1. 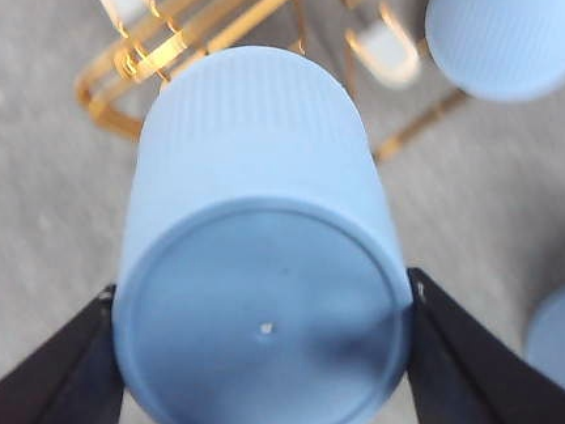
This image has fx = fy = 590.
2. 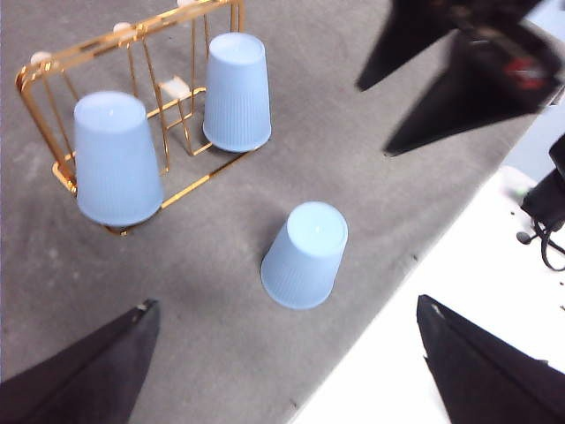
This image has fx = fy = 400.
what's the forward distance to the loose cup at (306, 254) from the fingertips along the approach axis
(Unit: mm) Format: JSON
{"value_mm": 192}
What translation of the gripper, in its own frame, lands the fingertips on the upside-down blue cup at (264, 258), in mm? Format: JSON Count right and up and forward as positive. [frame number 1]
{"right_mm": -1, "up_mm": 17, "forward_mm": -14}
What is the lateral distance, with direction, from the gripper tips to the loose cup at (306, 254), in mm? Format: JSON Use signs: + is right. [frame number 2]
{"right_mm": 13}
